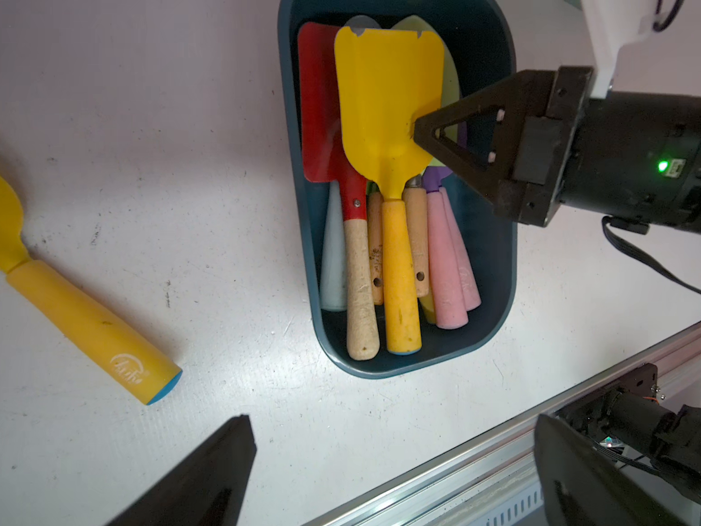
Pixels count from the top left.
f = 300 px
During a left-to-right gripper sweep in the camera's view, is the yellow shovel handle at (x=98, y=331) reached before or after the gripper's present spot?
before
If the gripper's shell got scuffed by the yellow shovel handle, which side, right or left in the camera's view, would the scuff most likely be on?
left
